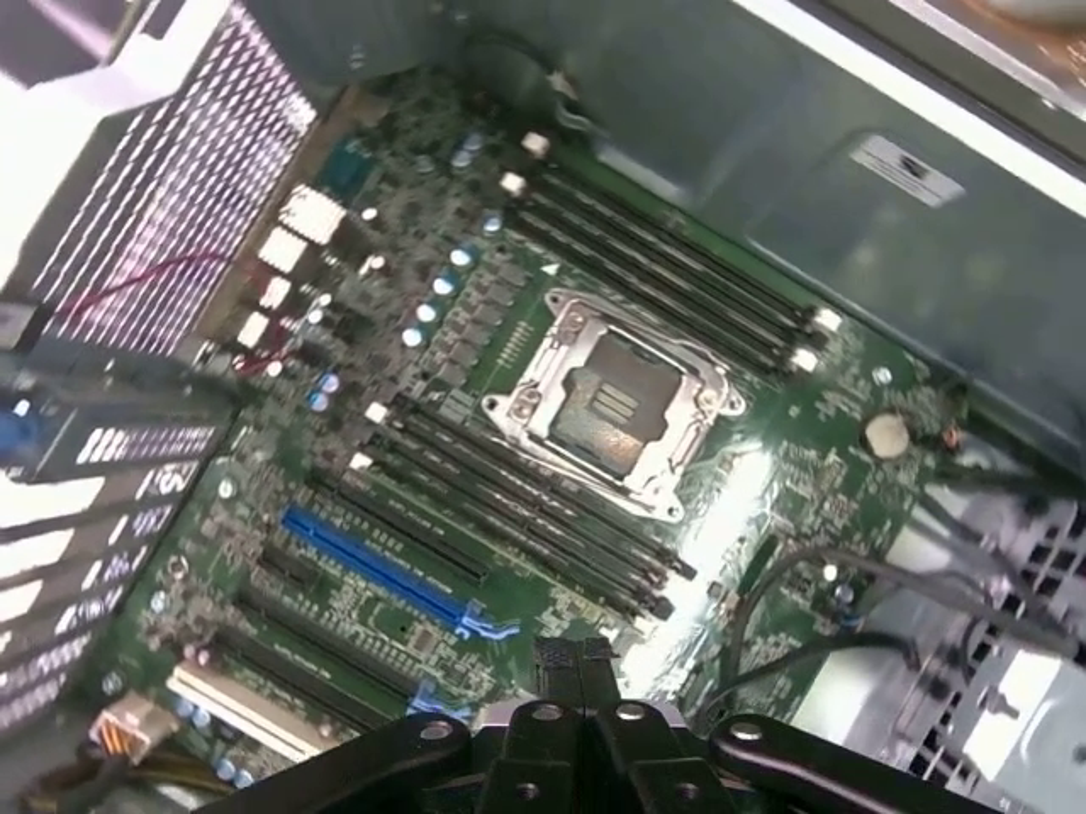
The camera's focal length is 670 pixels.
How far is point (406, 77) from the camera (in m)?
0.31
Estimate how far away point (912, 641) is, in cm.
31.2
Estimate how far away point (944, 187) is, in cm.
19.2
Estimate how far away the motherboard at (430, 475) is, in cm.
30.1
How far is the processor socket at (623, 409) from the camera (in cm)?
30.3
